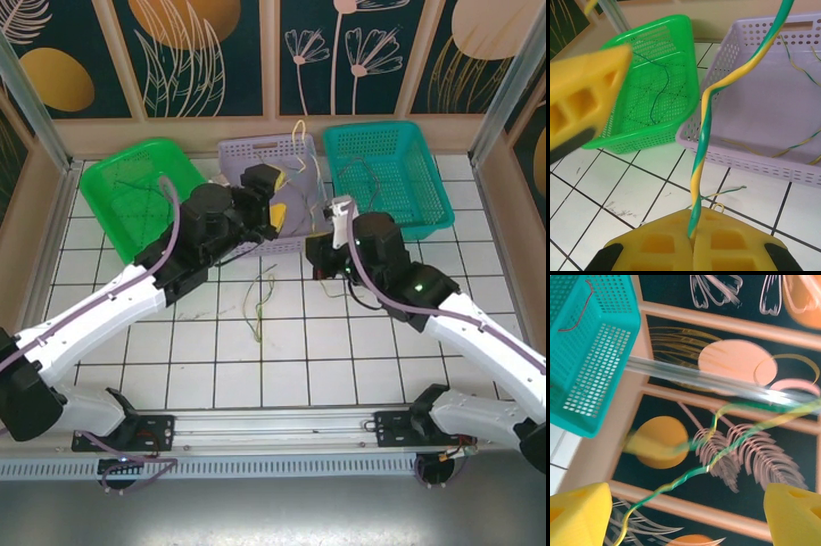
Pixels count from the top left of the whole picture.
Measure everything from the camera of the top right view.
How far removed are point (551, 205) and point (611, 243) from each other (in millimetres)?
511

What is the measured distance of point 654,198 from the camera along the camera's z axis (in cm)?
40.8

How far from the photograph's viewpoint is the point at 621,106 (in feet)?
1.912

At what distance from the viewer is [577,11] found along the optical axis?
0.681 meters

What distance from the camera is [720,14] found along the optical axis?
1.914ft

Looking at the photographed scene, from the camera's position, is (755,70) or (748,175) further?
(755,70)

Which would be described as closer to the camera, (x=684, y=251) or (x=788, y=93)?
(x=684, y=251)

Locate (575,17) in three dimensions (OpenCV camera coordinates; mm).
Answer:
(-335, -359, 680)

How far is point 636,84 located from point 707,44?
0.229 metres

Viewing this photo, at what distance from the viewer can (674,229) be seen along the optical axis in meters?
0.072

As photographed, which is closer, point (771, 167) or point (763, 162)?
point (763, 162)

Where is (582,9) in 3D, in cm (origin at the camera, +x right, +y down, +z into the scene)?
(-31.9, -38.8, 69.0)

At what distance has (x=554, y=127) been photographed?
82mm

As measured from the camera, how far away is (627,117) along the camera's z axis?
1.830 feet

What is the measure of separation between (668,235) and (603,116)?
0.176 feet

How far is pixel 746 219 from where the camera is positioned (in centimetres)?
33.5
